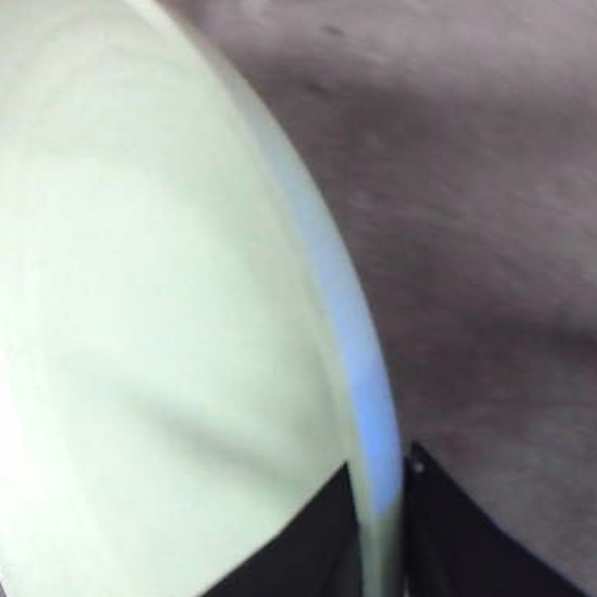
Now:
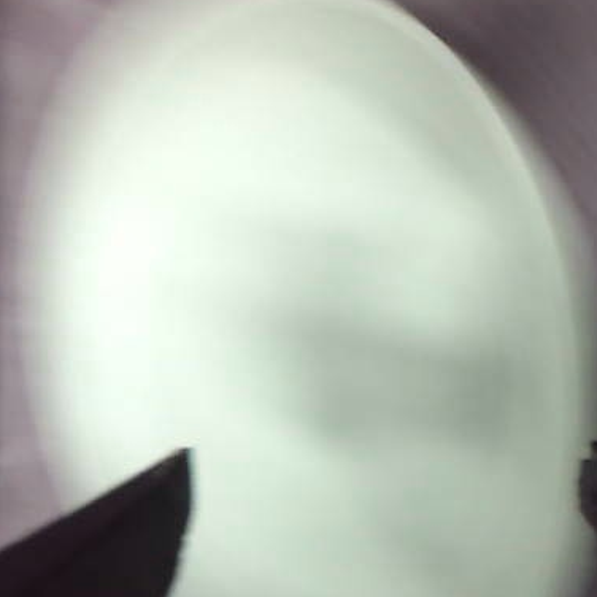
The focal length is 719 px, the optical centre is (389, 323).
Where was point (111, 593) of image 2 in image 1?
on the gripper
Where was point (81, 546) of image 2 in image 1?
on the gripper
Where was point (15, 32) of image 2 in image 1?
out of view
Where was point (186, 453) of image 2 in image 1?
on the gripper
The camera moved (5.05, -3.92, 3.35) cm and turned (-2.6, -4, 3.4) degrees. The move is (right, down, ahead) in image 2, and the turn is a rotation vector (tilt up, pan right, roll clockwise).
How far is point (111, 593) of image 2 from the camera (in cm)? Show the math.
Same point in image 1: it moves with the camera, so can't triangulate
Depth ≈ 9.9 cm
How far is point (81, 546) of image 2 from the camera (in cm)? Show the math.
Same point in image 1: it moves with the camera, so can't triangulate
Depth ≈ 9.3 cm
